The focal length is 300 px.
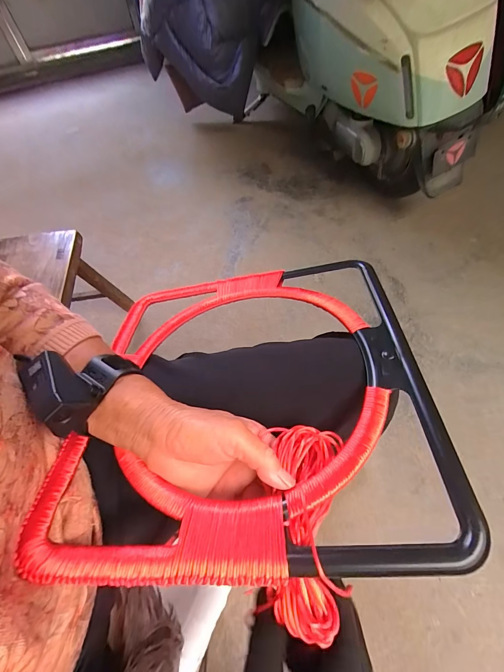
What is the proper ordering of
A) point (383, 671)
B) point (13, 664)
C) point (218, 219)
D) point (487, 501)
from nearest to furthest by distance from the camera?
point (13, 664)
point (383, 671)
point (487, 501)
point (218, 219)

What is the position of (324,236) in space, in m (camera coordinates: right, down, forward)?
(0.275, -0.376, 1.132)

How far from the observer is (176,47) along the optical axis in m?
1.228

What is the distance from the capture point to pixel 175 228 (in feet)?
4.041

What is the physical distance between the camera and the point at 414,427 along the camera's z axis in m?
0.762

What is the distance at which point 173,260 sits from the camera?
1.162 meters

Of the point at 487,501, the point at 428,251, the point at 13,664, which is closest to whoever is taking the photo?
the point at 13,664

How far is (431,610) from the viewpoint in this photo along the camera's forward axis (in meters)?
0.586

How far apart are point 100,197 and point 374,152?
4.304ft

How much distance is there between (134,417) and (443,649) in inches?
29.69

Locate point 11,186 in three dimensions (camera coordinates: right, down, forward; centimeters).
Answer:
(-125.2, -78.0, 156.0)

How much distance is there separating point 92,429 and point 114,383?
4.6cm

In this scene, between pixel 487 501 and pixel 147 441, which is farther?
pixel 487 501

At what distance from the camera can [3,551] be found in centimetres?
19.2

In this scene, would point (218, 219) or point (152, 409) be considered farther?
point (218, 219)

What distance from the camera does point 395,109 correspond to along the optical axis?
1.034 meters

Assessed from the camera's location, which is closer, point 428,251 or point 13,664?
point 13,664

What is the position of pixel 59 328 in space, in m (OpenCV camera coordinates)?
(-0.184, -0.007, 0.287)

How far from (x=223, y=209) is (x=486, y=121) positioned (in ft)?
3.614

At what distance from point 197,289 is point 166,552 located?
0.311 m

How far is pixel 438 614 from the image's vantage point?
0.582 meters

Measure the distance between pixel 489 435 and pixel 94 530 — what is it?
87.5 centimetres

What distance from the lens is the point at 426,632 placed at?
0.567 meters
